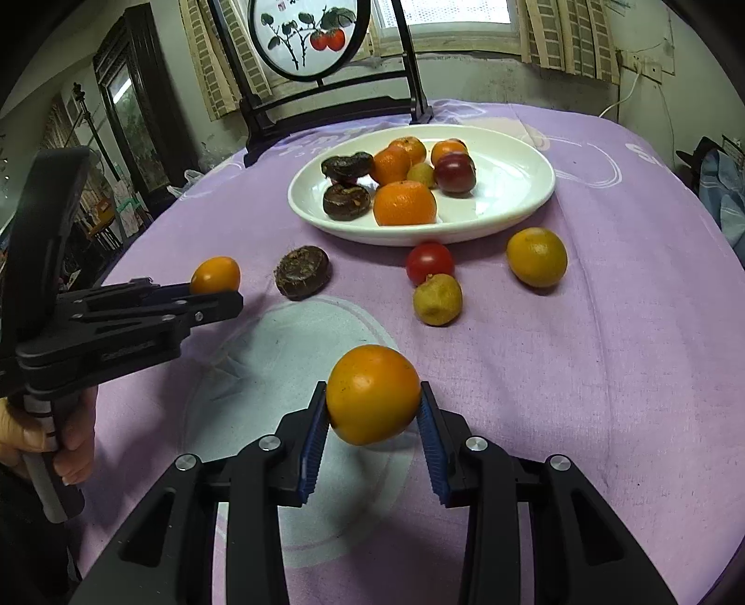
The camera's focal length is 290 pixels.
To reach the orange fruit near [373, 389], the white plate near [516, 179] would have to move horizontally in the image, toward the left.
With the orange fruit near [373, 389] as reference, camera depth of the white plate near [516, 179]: farther.
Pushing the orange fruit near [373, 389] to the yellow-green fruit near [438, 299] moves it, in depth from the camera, farther
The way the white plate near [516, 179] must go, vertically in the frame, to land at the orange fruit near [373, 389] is down.
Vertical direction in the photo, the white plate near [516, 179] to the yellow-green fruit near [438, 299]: down.
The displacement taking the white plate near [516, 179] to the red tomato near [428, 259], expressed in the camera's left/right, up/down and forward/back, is 10.6 cm to the left, 10.0 cm down and 6.4 cm back.
